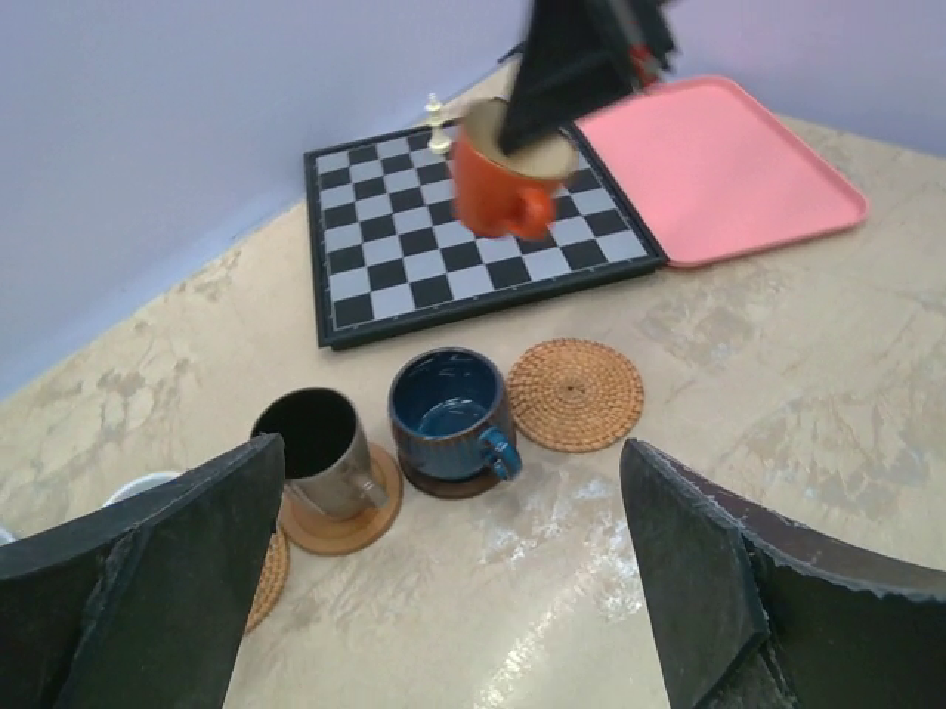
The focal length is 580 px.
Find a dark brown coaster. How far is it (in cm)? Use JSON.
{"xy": [484, 480], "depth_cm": 41.0}
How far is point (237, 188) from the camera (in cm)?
63.9
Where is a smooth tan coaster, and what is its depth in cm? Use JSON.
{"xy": [320, 535], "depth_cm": 39.6}
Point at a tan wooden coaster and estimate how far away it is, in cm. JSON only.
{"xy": [577, 390], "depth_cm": 45.2}
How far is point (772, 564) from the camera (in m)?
0.07
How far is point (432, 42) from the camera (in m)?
0.75
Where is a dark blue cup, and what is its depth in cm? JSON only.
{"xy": [448, 402], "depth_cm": 43.8}
